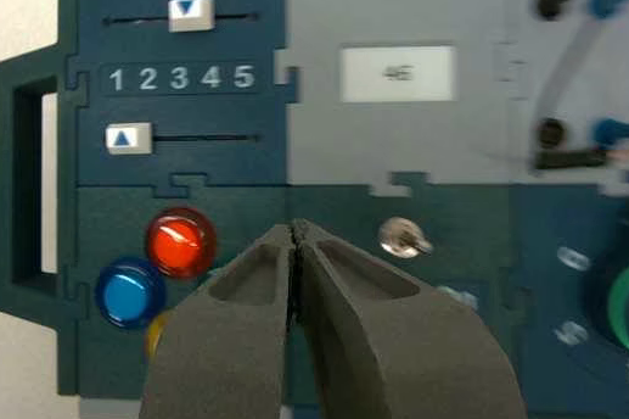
Find a toggle switch and give the pixel.

(404, 239)

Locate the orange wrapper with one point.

No orange wrapper in view, so I can't say.

Depth reading at the bottom slider in cm?

The camera is 22.8 cm from the bottom slider.

